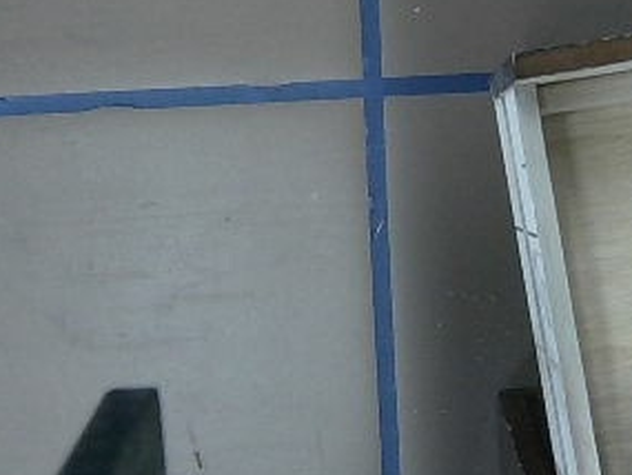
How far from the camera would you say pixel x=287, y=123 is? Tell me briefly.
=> From the viewpoint of this photo, pixel x=287, y=123 is 53 cm away.
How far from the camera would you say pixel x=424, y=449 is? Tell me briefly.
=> From the viewpoint of this photo, pixel x=424, y=449 is 56 cm away.
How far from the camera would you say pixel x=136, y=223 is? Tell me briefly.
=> From the viewpoint of this photo, pixel x=136, y=223 is 55 cm away.
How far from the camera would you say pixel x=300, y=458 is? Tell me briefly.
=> From the viewpoint of this photo, pixel x=300, y=458 is 57 cm away.
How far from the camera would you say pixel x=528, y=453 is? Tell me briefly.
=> From the viewpoint of this photo, pixel x=528, y=453 is 47 cm away.
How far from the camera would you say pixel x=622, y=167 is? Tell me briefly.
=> From the viewpoint of this photo, pixel x=622, y=167 is 42 cm away.
